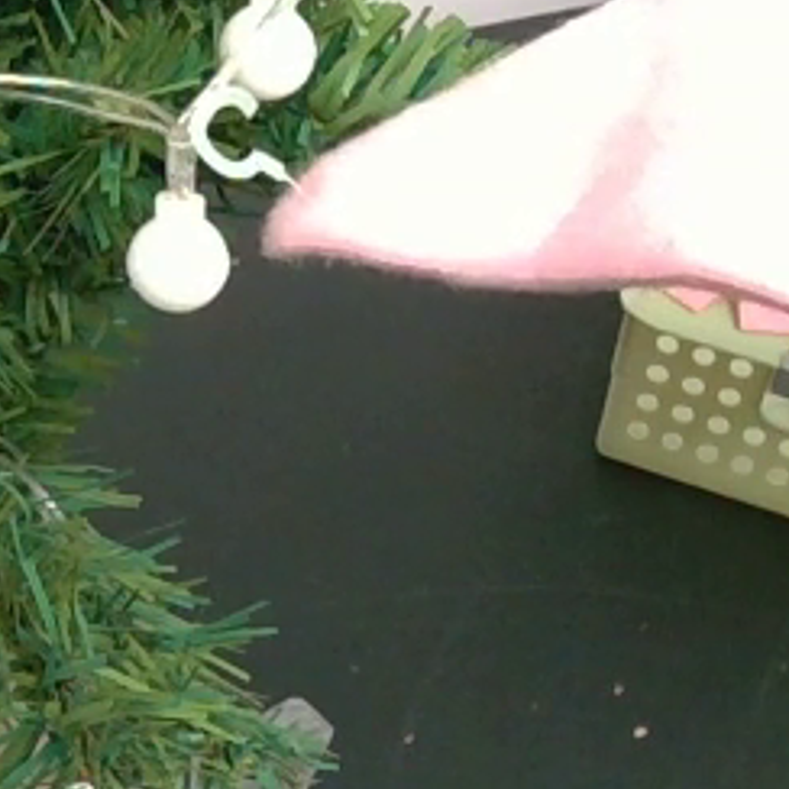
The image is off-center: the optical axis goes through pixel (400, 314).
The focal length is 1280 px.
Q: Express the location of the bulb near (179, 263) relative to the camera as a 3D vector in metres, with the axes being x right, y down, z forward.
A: (-0.034, -0.008, 0.193)
